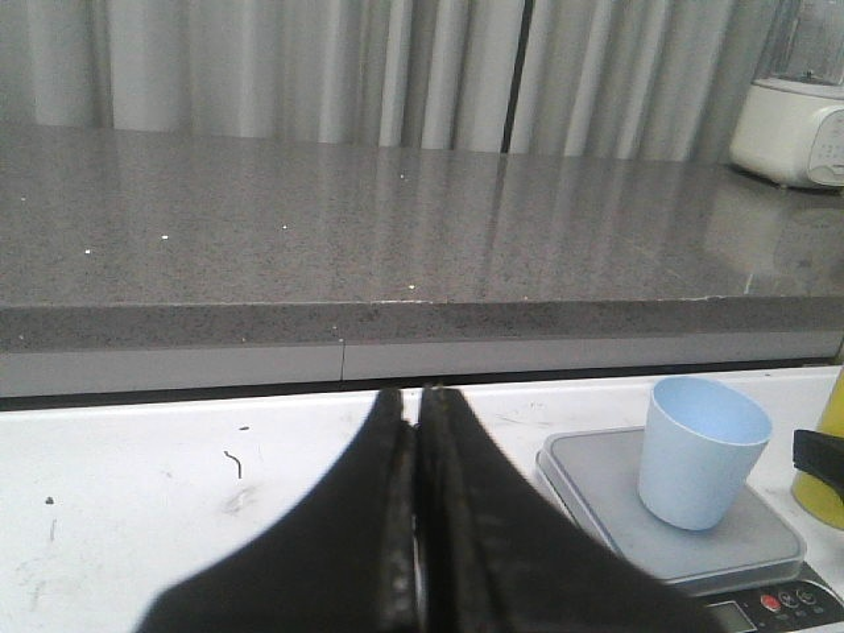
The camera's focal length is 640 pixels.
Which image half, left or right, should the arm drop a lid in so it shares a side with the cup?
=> right
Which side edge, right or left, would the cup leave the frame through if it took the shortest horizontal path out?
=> right
